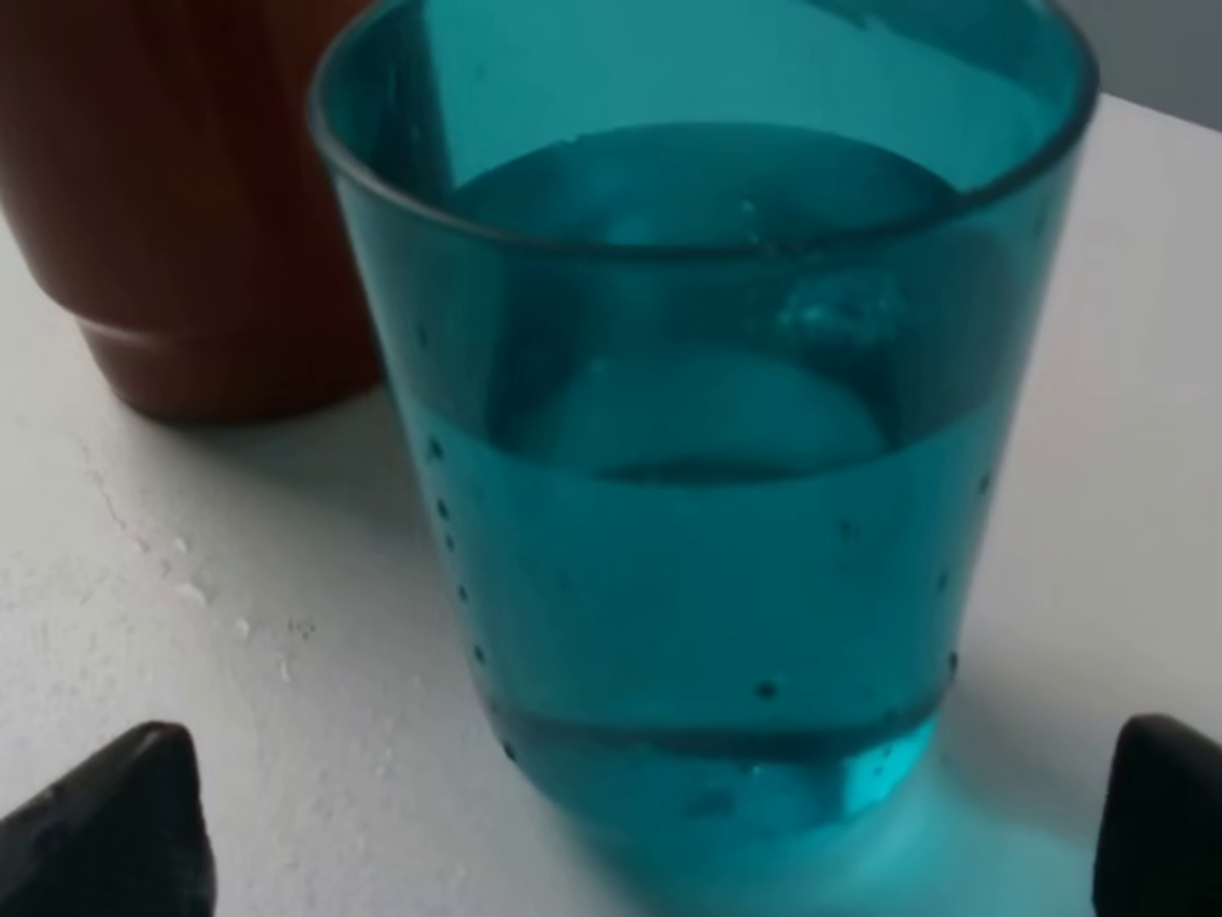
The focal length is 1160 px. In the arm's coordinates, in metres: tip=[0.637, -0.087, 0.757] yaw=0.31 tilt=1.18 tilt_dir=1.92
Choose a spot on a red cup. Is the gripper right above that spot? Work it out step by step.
Red cup: pixel (182, 211)
Going straight down, the gripper lands: below the image
Offset right in the image ~ -0.070 m
Offset up in the image ~ 0.101 m
Image right, in the arm's axes = (cos(yaw), sin(yaw)) = (cos(0.31), sin(0.31)) = (0.952, 0.305)
Image up, in the arm's axes = (-sin(yaw), cos(yaw)) = (-0.305, 0.952)
Move = offset right * image right + offset up * image up = -0.070 * (0.952, 0.305) + 0.101 * (-0.305, 0.952) = (-0.097, 0.075) m
Goal = tip + move = (0.637, -0.087) + (-0.097, 0.075) = (0.540, -0.012) m
Length of the move = sqrt((-0.097)**2 + 0.075**2) = 0.123 m
Lined up (within 0.02 m)? 0.123 >= 0.02, so no
